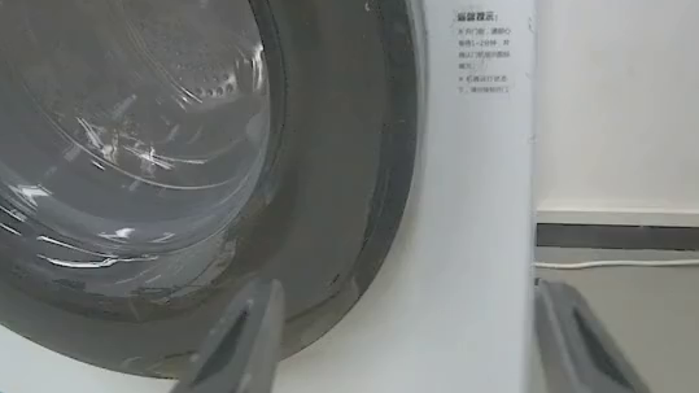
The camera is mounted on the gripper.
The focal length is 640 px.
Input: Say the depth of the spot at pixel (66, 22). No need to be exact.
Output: 472 millimetres
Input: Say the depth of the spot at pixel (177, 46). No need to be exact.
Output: 452 millimetres
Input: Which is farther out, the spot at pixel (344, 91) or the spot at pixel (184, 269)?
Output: the spot at pixel (184, 269)
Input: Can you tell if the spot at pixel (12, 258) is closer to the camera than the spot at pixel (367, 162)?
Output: no
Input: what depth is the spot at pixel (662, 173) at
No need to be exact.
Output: 910 millimetres
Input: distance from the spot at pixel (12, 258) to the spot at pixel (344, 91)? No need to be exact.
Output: 327 millimetres
